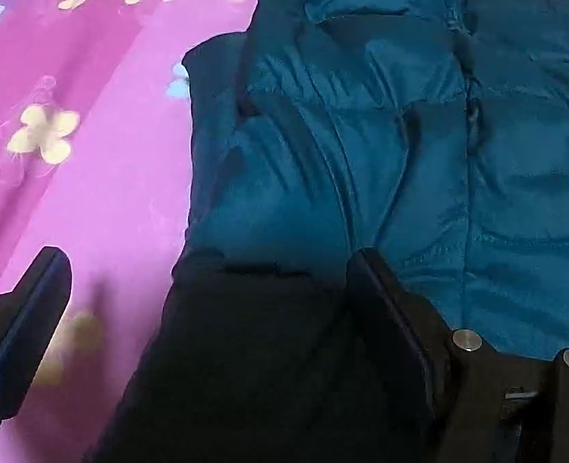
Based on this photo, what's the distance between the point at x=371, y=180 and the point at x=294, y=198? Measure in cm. 2.7
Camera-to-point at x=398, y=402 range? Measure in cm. 8.3
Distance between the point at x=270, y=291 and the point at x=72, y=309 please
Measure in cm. 7.7
